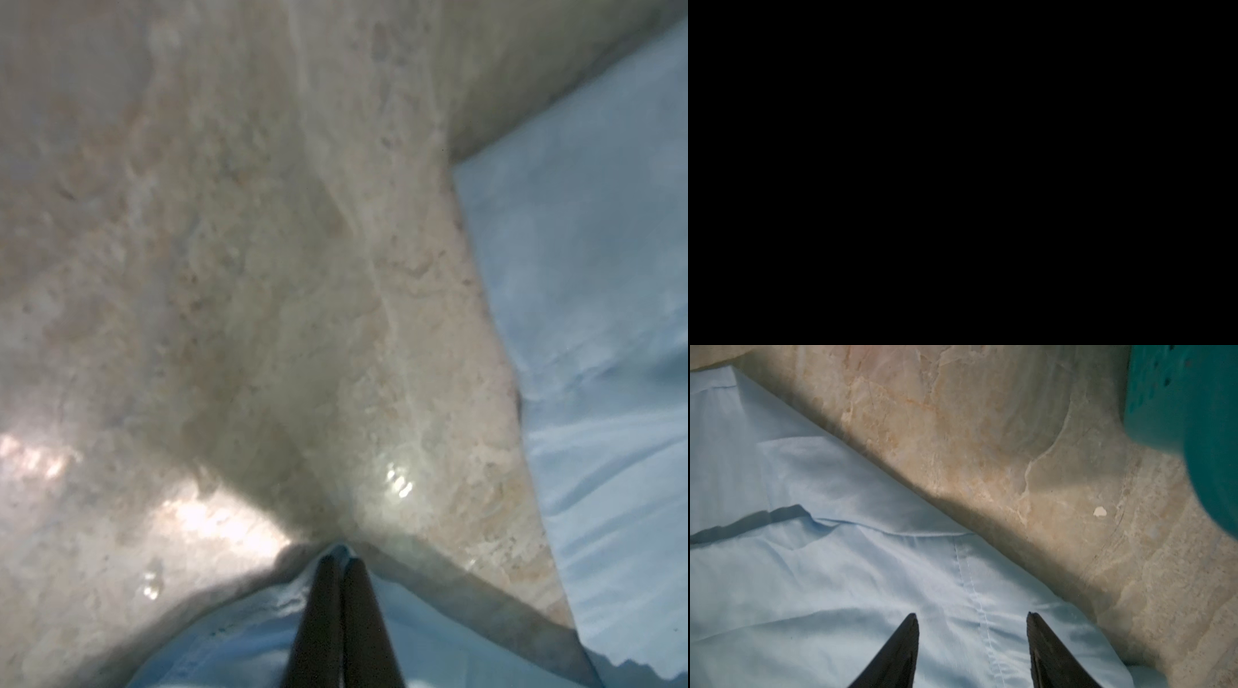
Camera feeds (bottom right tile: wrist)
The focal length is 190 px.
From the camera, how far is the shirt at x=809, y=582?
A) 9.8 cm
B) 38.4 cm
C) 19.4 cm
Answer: C)
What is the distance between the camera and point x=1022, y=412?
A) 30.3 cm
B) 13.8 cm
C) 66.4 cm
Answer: B)
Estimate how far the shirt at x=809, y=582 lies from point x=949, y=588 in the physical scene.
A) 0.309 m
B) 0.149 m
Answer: B)
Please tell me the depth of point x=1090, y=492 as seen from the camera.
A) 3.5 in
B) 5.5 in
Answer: B)
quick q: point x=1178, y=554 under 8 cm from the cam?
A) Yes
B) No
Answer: B)
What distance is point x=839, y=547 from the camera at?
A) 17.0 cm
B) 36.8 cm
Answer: A)
